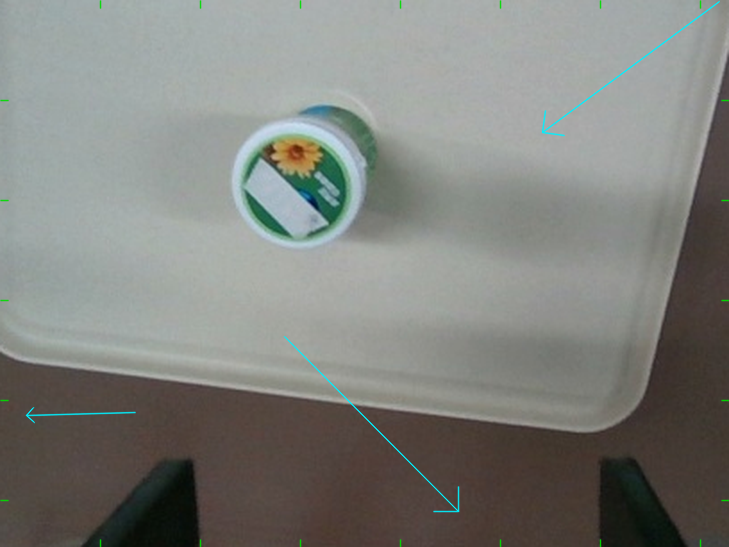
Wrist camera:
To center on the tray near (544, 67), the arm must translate right.
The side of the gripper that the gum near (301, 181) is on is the left.
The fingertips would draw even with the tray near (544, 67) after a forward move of 21.5 cm.
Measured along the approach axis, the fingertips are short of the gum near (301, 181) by 13.6 cm.
